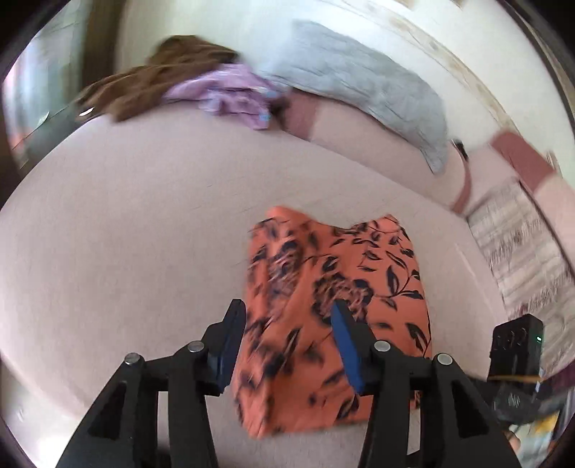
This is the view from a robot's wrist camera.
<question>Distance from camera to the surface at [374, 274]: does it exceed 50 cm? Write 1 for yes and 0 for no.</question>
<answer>0</answer>
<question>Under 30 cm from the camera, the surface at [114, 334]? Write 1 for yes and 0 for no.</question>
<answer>1</answer>
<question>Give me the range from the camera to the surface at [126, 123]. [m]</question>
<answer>about 0.372 m</answer>
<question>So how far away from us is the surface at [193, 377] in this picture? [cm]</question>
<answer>about 6.2 cm</answer>
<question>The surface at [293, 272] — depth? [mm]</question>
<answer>about 231 mm</answer>
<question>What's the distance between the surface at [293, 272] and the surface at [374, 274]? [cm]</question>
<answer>about 10.8 cm</answer>
